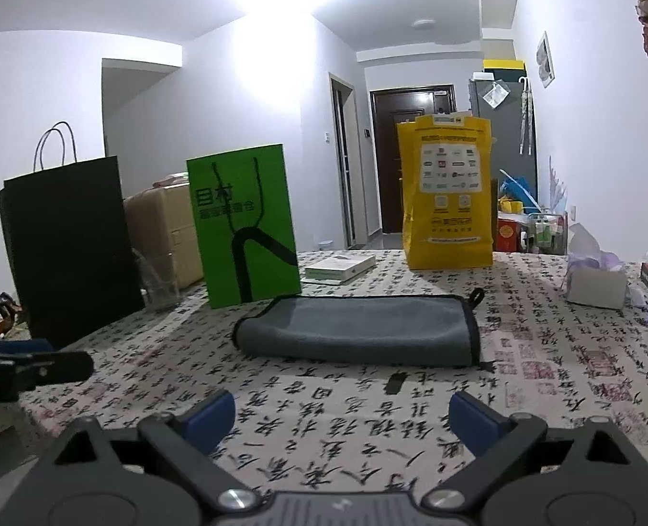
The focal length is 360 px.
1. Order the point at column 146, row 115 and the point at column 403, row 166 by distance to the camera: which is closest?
the point at column 403, row 166
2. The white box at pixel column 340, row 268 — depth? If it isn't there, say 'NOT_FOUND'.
approximately 2.3 ft
